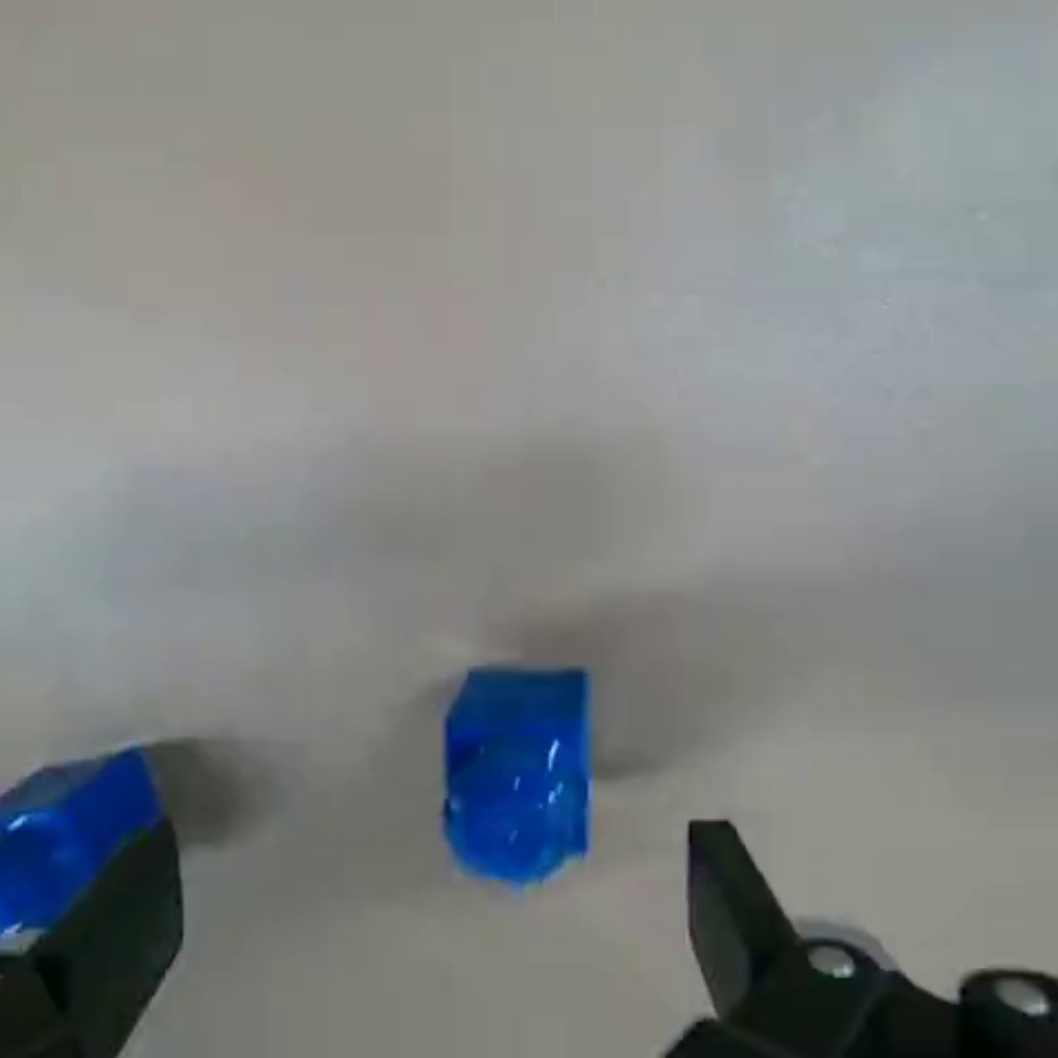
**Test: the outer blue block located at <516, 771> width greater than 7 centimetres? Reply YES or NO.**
NO

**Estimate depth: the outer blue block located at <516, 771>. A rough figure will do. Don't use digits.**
eighteen centimetres

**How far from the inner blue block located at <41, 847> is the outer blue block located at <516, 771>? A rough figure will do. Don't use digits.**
twelve centimetres

